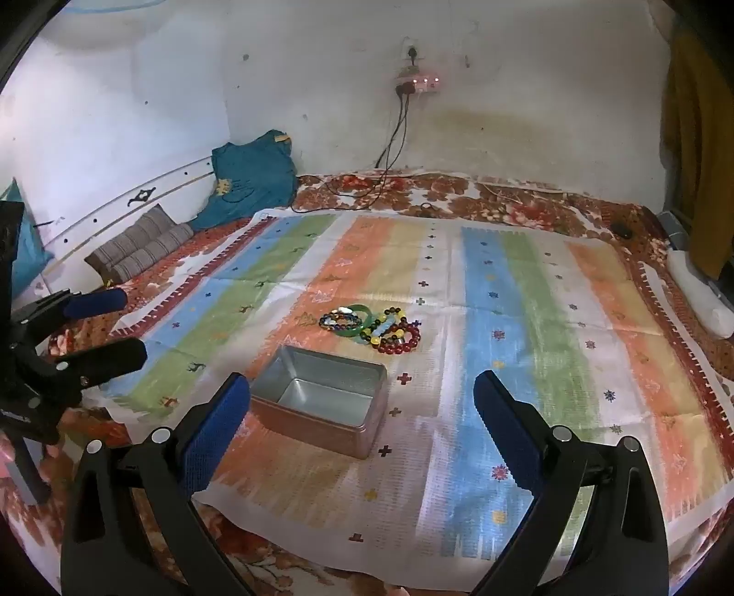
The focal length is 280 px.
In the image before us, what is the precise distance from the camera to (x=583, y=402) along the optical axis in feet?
0.98

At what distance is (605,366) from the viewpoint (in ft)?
1.11

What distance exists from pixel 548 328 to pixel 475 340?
153 mm

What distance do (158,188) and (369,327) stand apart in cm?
109.0

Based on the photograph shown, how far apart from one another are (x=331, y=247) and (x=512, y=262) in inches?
17.84

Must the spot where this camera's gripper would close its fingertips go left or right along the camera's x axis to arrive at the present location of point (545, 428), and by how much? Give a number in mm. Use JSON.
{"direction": "right", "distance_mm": 54}

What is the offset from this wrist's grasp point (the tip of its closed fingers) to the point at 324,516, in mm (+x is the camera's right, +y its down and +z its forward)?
(-43, 178, 87)

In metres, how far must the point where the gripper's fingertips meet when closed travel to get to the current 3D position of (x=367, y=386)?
0.22

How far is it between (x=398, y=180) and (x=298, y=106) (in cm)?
58.9

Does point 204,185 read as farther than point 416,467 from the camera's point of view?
Yes

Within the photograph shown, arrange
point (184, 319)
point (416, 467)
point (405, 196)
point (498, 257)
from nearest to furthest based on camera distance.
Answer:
point (416, 467) < point (184, 319) < point (498, 257) < point (405, 196)

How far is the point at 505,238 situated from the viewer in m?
0.72

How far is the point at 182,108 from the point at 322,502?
1497 millimetres

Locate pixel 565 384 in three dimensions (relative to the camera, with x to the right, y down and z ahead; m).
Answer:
(0.297, 0.126, 0.331)

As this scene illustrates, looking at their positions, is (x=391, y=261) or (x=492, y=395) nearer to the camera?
(x=492, y=395)

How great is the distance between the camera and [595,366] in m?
0.34

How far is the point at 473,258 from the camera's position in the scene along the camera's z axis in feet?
2.07

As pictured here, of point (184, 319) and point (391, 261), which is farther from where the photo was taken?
point (391, 261)

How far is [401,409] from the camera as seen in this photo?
0.34m

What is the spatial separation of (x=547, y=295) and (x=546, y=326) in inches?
4.28

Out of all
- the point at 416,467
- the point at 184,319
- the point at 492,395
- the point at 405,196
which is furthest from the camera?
the point at 405,196

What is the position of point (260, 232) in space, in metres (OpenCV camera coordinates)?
(-0.343, -0.218, 0.848)

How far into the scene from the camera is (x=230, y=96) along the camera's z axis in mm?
1061

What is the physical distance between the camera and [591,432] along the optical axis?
0.26 metres

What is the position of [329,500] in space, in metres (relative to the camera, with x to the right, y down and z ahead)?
(-0.038, 0.205, 0.233)

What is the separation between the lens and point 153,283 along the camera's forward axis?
2.073ft

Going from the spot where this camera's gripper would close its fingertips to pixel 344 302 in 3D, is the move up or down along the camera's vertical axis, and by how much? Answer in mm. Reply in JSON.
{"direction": "up", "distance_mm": 32}
